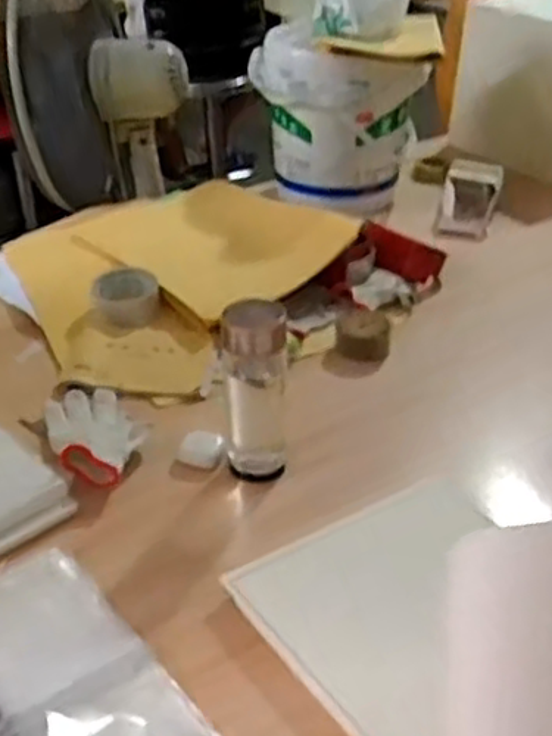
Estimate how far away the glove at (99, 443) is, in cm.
99.1
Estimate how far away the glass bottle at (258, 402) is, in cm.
91.2
